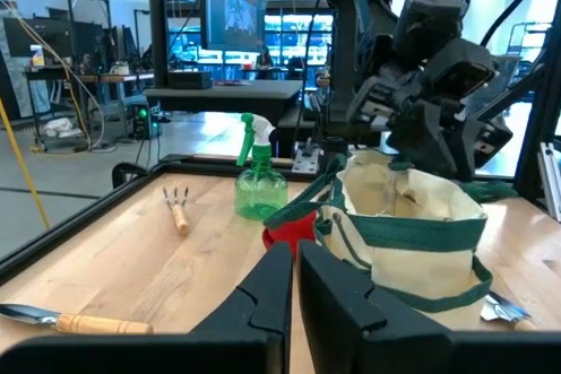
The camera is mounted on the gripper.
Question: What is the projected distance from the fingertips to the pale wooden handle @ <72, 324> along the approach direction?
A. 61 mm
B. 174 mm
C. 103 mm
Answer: B

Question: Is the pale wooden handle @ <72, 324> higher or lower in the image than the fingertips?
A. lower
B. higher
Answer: A

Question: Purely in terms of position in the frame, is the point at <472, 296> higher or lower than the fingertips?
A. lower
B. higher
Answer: A

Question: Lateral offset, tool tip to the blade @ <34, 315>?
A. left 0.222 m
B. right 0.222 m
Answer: A

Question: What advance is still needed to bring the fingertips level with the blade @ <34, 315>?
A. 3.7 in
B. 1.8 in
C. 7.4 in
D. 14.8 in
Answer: C

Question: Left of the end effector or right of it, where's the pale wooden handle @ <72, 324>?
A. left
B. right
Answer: A

